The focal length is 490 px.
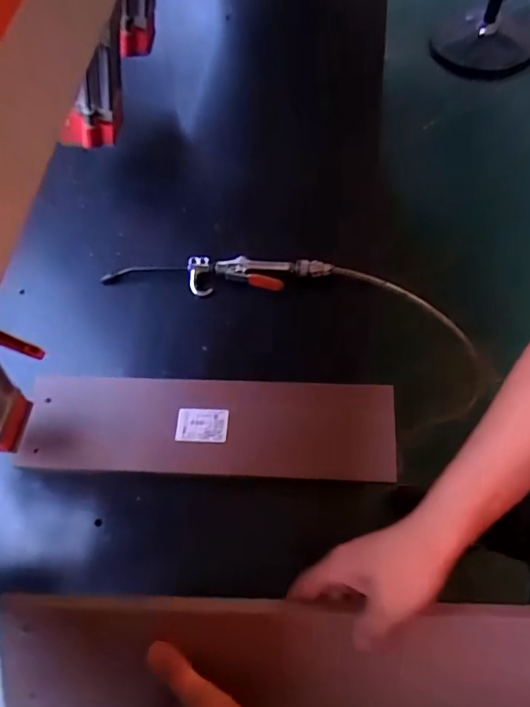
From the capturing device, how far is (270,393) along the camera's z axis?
1.983 ft

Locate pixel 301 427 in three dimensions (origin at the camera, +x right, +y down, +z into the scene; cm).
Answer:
(4.4, 9.1, 58.8)

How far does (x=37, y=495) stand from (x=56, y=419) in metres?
0.13

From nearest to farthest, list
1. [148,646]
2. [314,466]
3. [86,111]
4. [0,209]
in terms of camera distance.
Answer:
1. [148,646]
2. [0,209]
3. [314,466]
4. [86,111]

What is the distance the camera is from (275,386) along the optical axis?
608 millimetres

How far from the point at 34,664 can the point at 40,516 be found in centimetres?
30.5

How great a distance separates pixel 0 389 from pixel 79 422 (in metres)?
0.15

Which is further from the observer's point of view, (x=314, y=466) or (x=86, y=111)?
(x=86, y=111)

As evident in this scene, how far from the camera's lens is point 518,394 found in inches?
14.03

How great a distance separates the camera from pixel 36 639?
376 millimetres

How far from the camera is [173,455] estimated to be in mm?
571

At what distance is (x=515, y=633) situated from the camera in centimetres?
37.3

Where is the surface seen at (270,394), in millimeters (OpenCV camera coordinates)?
(7, 52, 604)

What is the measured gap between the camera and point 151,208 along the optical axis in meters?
0.76

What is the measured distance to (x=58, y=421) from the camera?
23.78 inches

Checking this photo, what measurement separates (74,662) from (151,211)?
1.962 feet

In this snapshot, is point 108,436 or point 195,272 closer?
point 108,436

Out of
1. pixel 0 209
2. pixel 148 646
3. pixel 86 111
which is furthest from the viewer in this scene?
pixel 86 111

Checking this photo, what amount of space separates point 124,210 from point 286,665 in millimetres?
629

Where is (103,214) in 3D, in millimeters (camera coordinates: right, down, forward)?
(-232, -198, 728)

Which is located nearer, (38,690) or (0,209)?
(38,690)

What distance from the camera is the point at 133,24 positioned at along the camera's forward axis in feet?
2.66

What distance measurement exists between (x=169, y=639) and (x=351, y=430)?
30.3 cm
